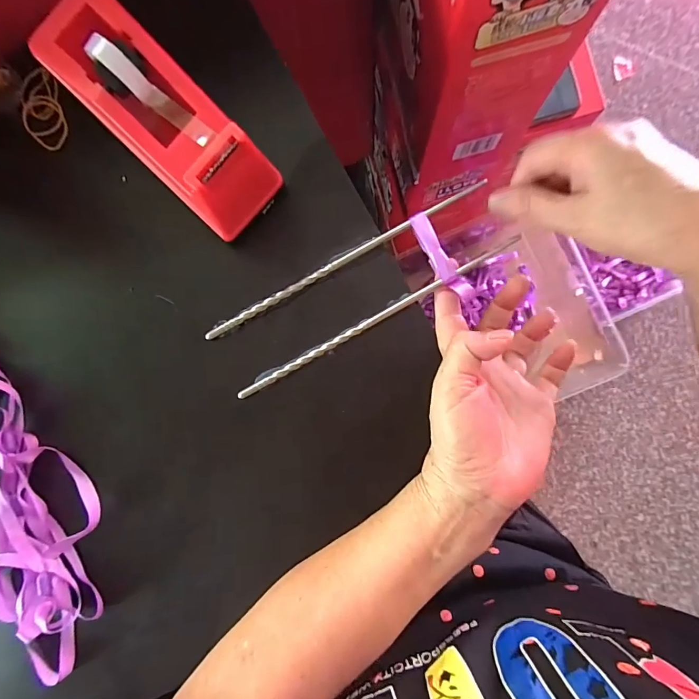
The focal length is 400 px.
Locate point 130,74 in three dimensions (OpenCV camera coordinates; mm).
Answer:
(-128, -157, 243)

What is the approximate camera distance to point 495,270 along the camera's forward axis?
77.9cm

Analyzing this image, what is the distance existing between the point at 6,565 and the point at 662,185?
48.2 cm

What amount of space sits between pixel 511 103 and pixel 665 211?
225 millimetres

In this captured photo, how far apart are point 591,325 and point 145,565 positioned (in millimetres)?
795

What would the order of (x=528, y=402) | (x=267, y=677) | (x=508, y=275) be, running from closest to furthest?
(x=267, y=677) < (x=528, y=402) < (x=508, y=275)

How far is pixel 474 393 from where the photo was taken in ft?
0.755

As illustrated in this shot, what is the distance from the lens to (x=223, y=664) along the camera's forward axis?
0.740ft

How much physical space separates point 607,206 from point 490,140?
234 millimetres

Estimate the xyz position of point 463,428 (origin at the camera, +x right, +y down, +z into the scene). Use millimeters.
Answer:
(63, 45, 225)

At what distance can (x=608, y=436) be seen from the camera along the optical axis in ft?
3.330

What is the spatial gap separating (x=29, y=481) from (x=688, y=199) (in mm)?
450

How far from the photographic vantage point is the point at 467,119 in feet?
1.258

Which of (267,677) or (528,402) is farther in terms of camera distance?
(528,402)

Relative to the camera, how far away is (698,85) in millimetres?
1126

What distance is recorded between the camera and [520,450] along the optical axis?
240 millimetres

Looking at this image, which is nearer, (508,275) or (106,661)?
(106,661)

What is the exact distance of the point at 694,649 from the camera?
21.8cm

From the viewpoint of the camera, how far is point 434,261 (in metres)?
0.288

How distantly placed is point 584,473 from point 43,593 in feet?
3.609

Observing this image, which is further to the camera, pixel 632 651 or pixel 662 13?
pixel 662 13

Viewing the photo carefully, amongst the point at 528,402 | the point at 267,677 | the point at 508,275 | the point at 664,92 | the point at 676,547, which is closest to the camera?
the point at 267,677

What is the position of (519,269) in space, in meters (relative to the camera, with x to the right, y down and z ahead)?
(0.306, -0.139, 0.767)
